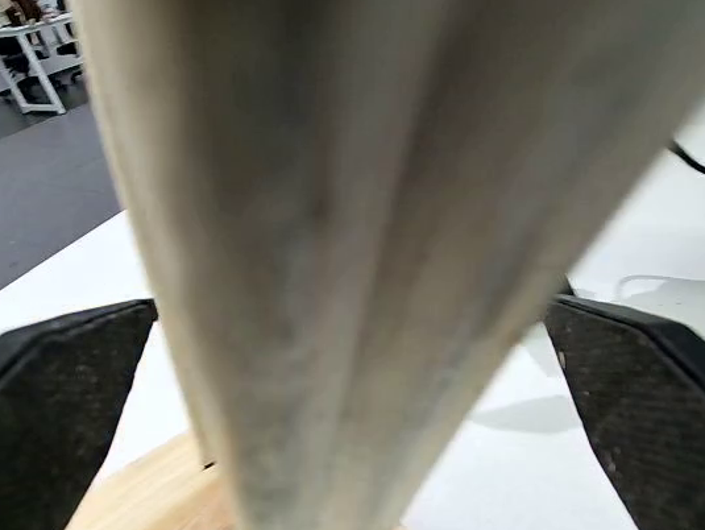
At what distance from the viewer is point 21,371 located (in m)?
0.07

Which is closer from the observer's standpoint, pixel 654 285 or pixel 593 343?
pixel 593 343

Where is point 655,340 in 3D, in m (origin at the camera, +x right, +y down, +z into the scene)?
(0.051, 0.013, 0.064)

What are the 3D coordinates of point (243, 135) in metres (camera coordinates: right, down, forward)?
(-0.010, -0.012, 0.039)

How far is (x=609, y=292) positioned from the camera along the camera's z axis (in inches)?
12.75

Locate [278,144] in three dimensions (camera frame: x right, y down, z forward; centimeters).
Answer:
(-0.7, -1.2, 4.0)

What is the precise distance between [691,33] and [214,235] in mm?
58

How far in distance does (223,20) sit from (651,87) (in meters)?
0.04

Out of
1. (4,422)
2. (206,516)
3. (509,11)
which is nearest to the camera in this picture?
(509,11)

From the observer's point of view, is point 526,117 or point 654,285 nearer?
point 526,117

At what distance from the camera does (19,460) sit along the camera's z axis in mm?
65

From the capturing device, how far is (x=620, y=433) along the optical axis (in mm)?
70

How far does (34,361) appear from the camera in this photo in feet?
0.23

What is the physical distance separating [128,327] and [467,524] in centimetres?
19.4

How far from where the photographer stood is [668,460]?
0.194ft

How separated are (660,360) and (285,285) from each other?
6.2cm

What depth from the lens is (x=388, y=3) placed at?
1.46 inches

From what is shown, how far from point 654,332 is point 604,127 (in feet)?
0.13

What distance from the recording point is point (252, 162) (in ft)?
0.13

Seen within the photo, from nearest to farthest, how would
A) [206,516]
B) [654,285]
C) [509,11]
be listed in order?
[509,11]
[206,516]
[654,285]

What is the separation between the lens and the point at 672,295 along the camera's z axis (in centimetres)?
30.6

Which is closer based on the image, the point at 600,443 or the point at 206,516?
the point at 600,443
